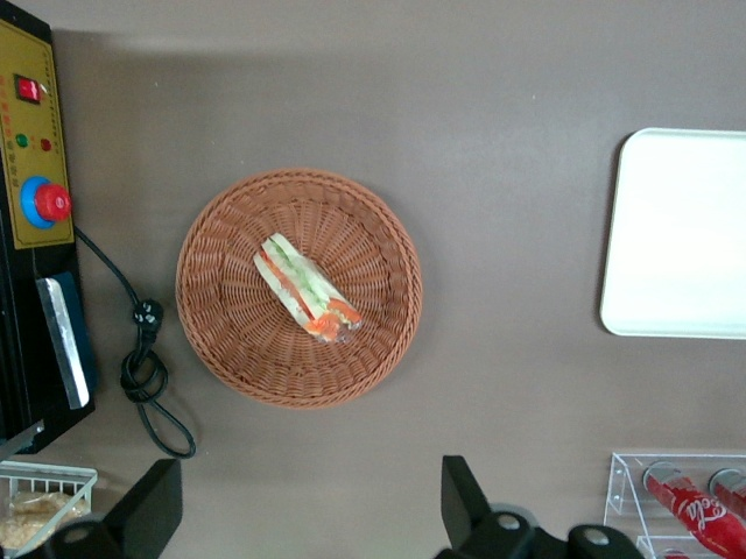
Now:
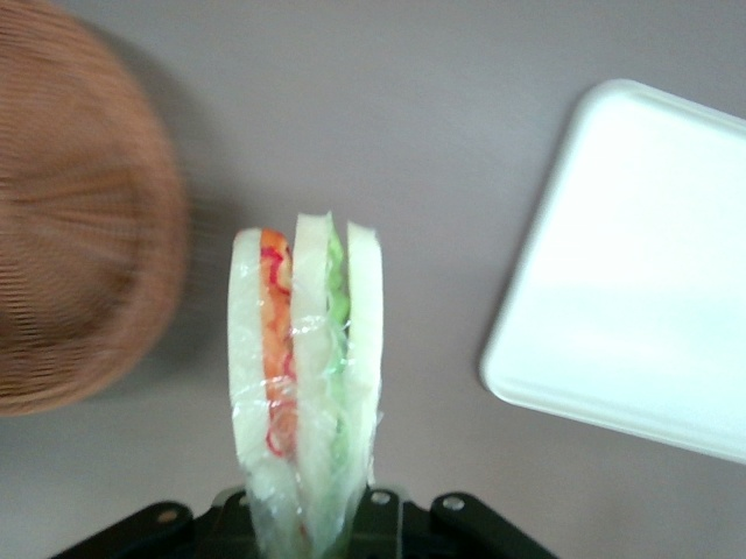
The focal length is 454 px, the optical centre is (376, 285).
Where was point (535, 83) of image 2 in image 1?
[593, 144]
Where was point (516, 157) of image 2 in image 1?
[593, 188]
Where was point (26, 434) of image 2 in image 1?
[334, 421]
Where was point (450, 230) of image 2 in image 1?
[563, 238]
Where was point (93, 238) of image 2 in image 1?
[364, 291]
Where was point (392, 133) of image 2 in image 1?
[518, 192]
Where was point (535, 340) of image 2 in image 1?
[632, 293]
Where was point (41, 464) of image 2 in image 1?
[345, 438]
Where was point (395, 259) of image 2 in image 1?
[534, 263]
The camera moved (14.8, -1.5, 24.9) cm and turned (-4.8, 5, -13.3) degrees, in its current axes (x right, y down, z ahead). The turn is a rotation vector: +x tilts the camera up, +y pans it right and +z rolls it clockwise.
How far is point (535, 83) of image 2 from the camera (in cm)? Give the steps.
Match in image 1: (593, 144)
Lens distortion: small
With the camera's turn undone = (593, 144) rotated by (4.8, -5, 13.3) degrees = (581, 157)
Shift in y = 157 − 83 = 74 px
Pixels from centre = 157 − 285 = -128 px
Depth = (focal length × move down − pixels from centre × move ahead) / shift = (454 × (-1.5) − (-128) × 24.9) / 74 = (-681 − (-3187.2)) / 74 = 2506.2 / 74 = 33.9 cm
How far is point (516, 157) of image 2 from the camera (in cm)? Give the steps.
Match in image 1: (593, 188)
Lens distortion: small
With the camera's turn undone = (593, 188) rotated by (4.8, -5, 13.3) degrees = (570, 200)
Shift in x = 570 − 516 = 54 px
Pixels from centre = 570 − 376 = 194 px
Depth = (focal length × move right − pixels from centre × move ahead) / shift = (454 × 14.8 − 194 × 24.9) / 54 = (6719.2 − 4830.6) / 54 = 1888.6 / 54 = 35.0 cm
